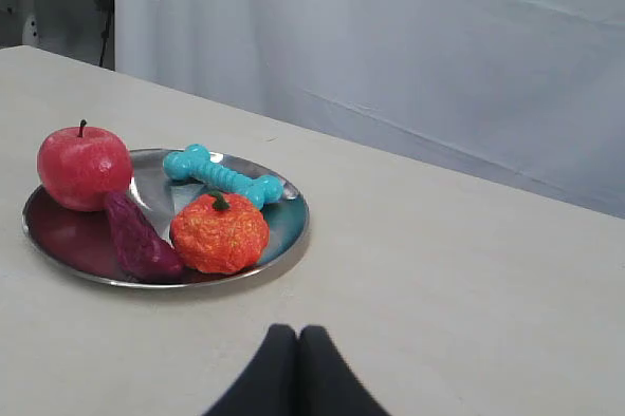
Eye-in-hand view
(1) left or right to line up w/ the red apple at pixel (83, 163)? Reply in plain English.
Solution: Relative to the end effector, the red apple at pixel (83, 163) falls on the left.
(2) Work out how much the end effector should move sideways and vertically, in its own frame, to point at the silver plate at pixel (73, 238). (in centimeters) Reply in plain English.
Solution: The in-plane displacement from the gripper axis to the silver plate at pixel (73, 238) amounts to 18.3 centimeters to the left and 9.0 centimeters down.
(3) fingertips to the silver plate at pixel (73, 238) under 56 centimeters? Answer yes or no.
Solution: yes
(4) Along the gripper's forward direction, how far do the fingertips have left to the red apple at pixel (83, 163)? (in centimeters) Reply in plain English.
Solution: The forward offset of the red apple at pixel (83, 163) from the gripper's fingertips along the gripper's axis is 35.6 centimeters.
